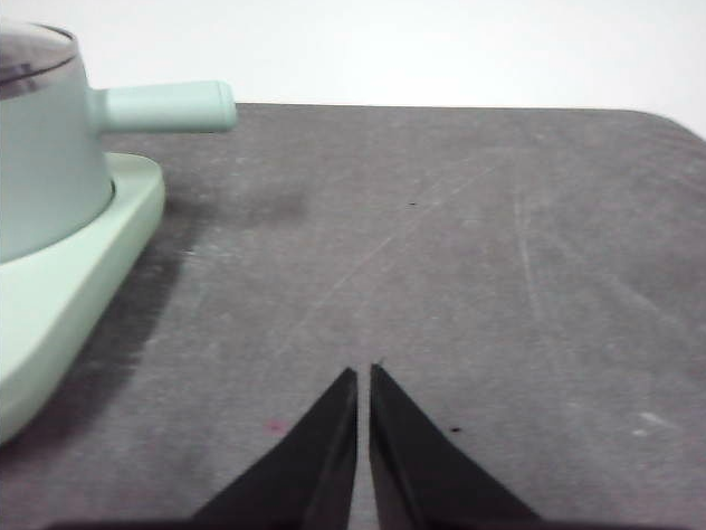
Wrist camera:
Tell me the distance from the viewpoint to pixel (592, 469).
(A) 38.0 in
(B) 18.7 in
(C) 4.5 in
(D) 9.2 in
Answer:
(D)
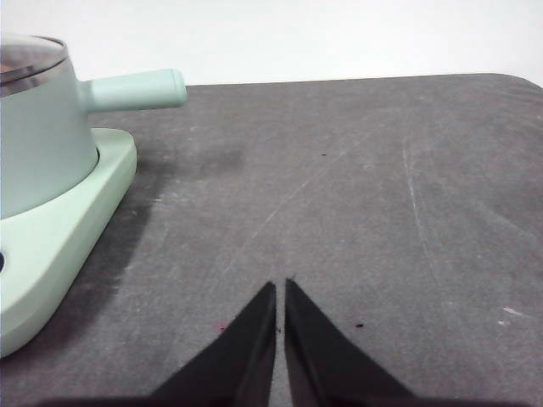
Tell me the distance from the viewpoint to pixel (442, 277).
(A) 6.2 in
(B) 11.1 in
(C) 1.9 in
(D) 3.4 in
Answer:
(B)
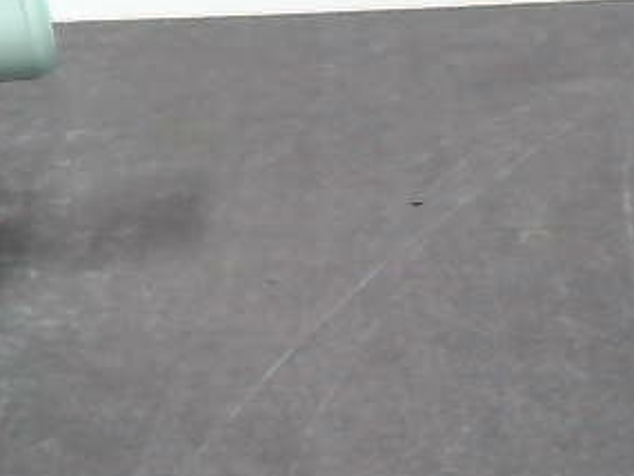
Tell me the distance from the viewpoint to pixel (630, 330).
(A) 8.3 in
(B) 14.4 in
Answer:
(B)
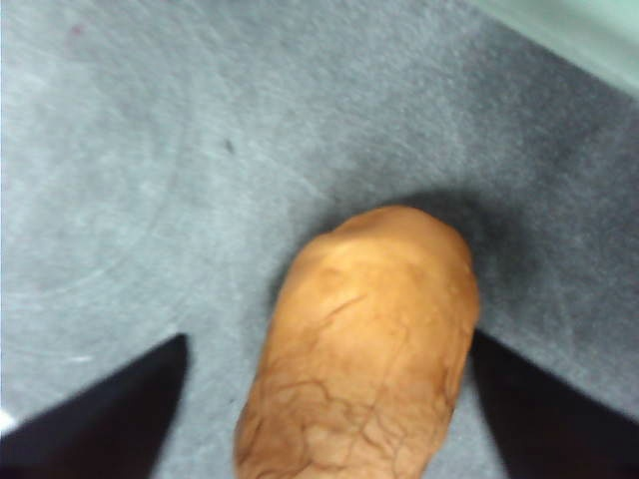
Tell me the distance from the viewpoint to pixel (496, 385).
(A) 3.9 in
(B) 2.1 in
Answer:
(A)
